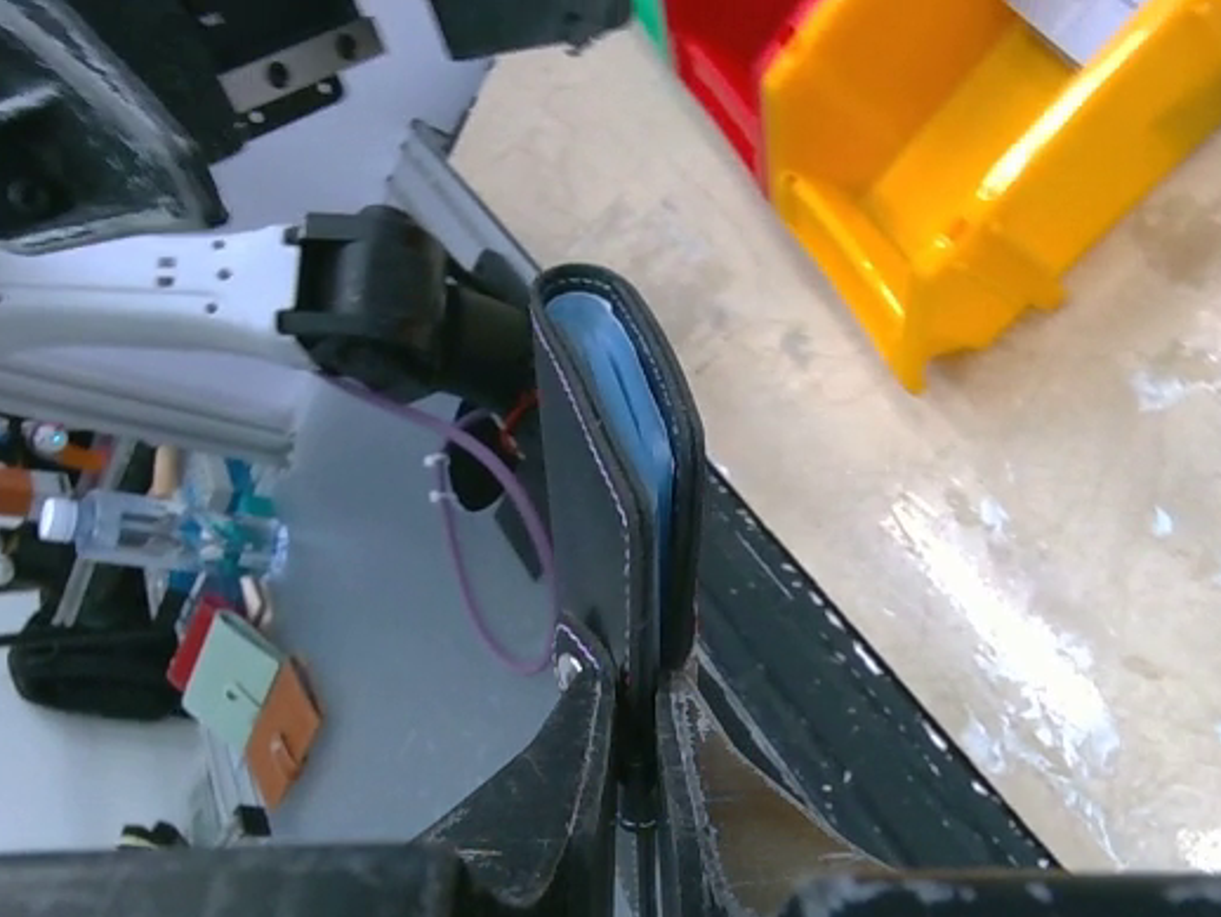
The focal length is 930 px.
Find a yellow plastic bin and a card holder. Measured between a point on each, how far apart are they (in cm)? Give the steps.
Yellow plastic bin: pixel (946, 159), depth ≈ 38.0 cm
Card holder: pixel (621, 430), depth ≈ 13.6 cm
Offset in the image plane ≈ 19.7 cm
Depth offset = 38.0 − 13.6 = 24.4 cm
Total distance = √(offset in the image plane² + depth offset²) = √(19.7² + 24.4²) = 31.4 cm
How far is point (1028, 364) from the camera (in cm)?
34.8
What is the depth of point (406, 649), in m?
0.643
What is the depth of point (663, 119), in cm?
52.0
